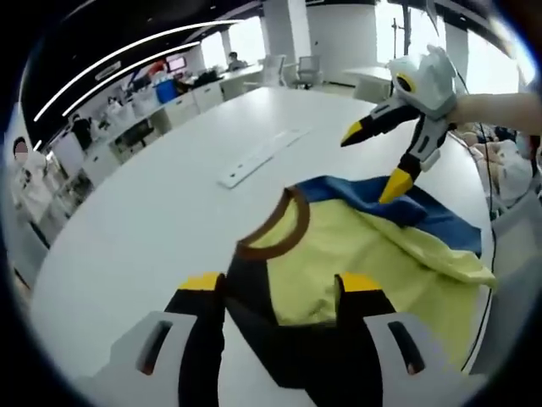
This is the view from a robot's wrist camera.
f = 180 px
Need the farther of the garment near [365, 253] and the white tabletop near [144, 220] from the camera.
Options: the garment | the white tabletop
=> the white tabletop
Need the farther of point [240, 288] and point [207, 158] from the camera.
Options: point [207, 158] | point [240, 288]
=> point [207, 158]
Need the farther of point [153, 204] and point [357, 94] from the camera.
Options: point [153, 204] | point [357, 94]
=> point [357, 94]
Need the farther of point [199, 185] and point [300, 303] from the camera.
Options: point [199, 185] | point [300, 303]
=> point [199, 185]
Depth estimate for point [268, 171], please.
Options: 37 cm | 5 cm | 19 cm | 10 cm
=> 37 cm
